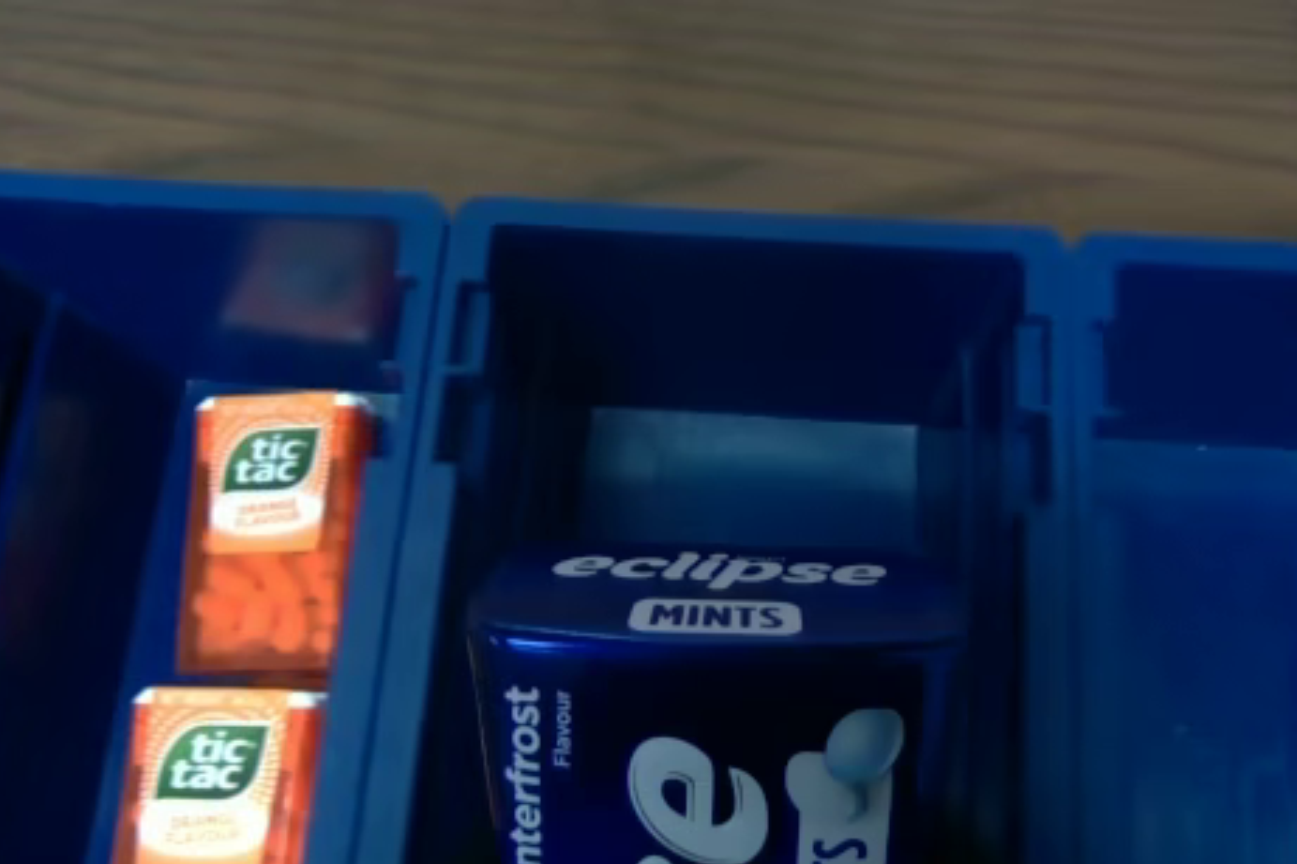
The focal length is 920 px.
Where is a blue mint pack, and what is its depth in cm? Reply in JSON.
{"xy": [707, 679], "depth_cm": 6.1}
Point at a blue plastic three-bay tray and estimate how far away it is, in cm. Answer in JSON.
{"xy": [1259, 462], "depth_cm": 21.5}
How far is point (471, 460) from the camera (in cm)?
14.6
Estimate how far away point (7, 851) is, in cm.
16.8
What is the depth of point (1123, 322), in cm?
16.5
